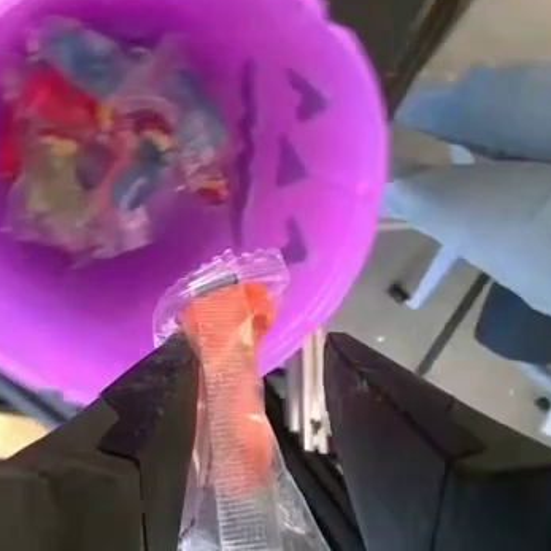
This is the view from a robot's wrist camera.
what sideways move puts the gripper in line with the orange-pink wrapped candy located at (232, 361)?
left: 0.7 centimetres

